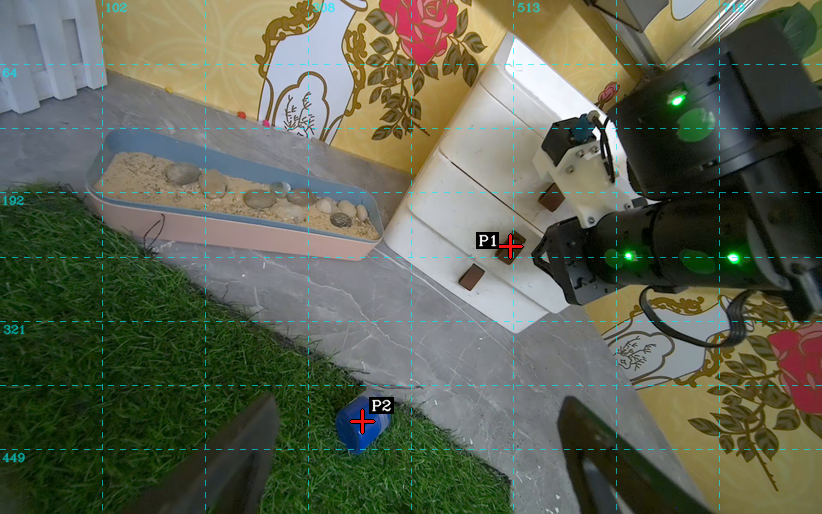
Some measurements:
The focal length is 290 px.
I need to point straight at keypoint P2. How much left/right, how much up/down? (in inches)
1.6 to the left, 4.9 down

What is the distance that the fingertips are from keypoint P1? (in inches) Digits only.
12.0

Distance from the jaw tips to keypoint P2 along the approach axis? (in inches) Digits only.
3.2

